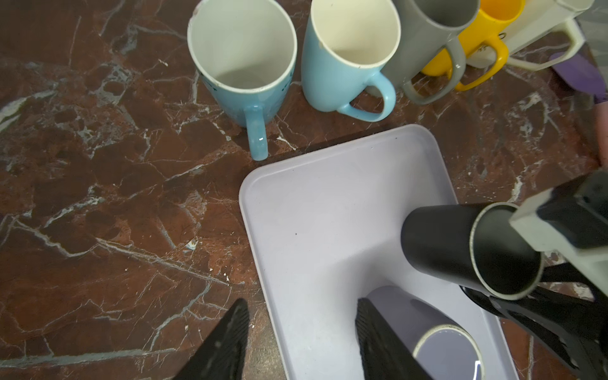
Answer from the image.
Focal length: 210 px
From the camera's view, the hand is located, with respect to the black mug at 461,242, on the left.
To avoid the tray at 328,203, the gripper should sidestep left.
